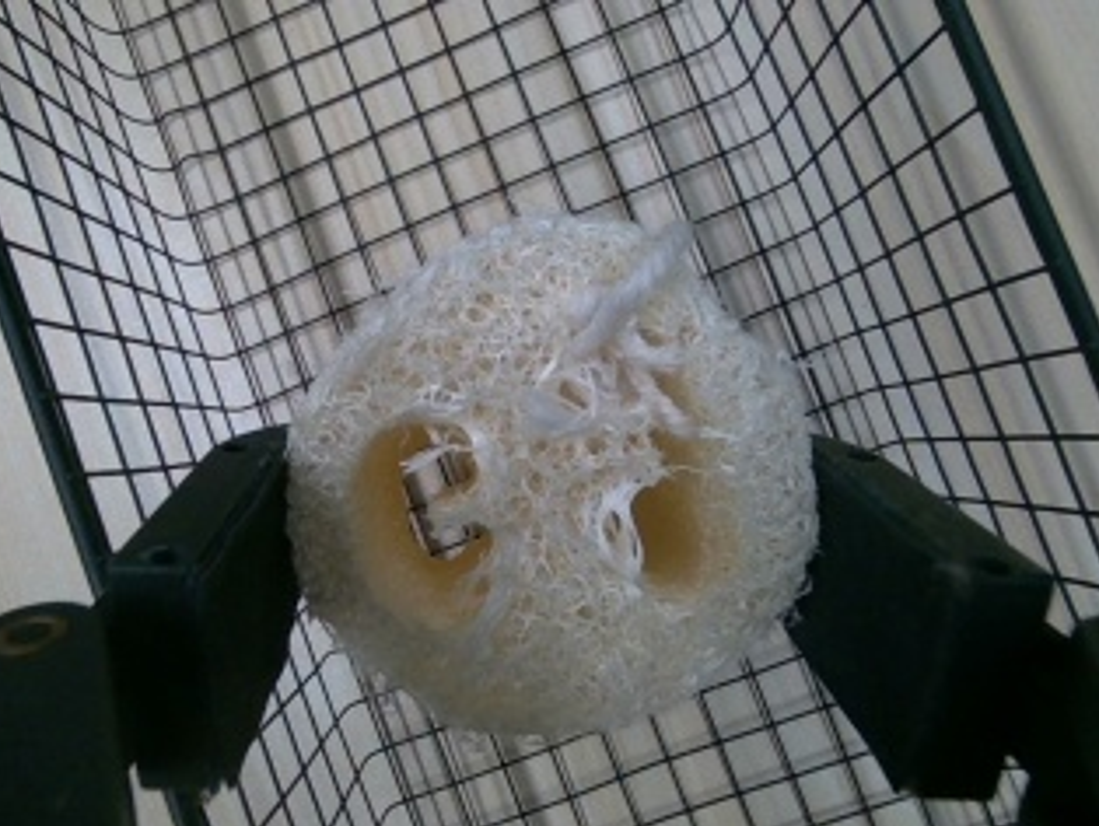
Query: Before the grasp: does the loofah sponge at (551, 526) fit within a 3 cm grip aperture?
Result: no
Query: How much distance separates the camera from the loofah sponge at (551, 526)? Answer in a sentence.
Result: As far as I can tell, the loofah sponge at (551, 526) is 7.4 cm from the camera.
